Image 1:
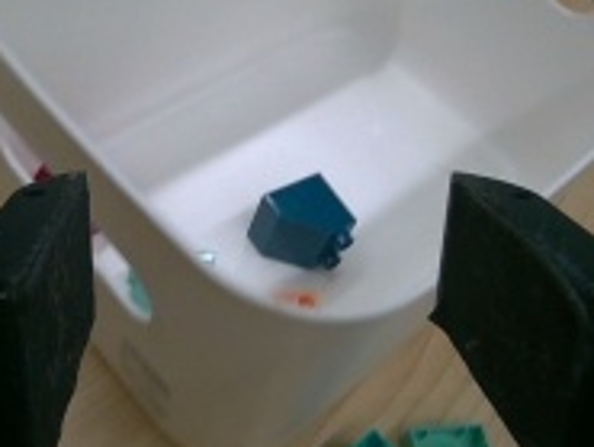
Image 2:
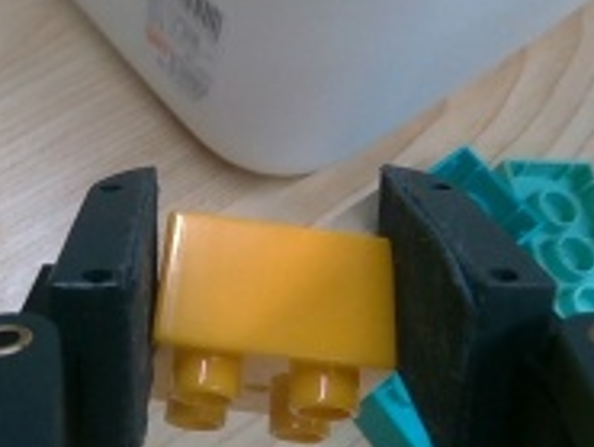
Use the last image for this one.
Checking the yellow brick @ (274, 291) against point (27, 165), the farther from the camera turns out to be point (27, 165).
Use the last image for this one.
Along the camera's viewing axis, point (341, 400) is 0.093 m out.
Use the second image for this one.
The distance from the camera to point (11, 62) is 0.206 m.
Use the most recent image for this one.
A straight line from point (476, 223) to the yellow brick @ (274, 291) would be 0.027 m long.
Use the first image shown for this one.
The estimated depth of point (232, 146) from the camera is 0.350 m.
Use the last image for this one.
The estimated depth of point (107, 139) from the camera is 0.204 m.
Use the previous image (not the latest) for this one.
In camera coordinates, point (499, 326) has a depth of 0.091 m.
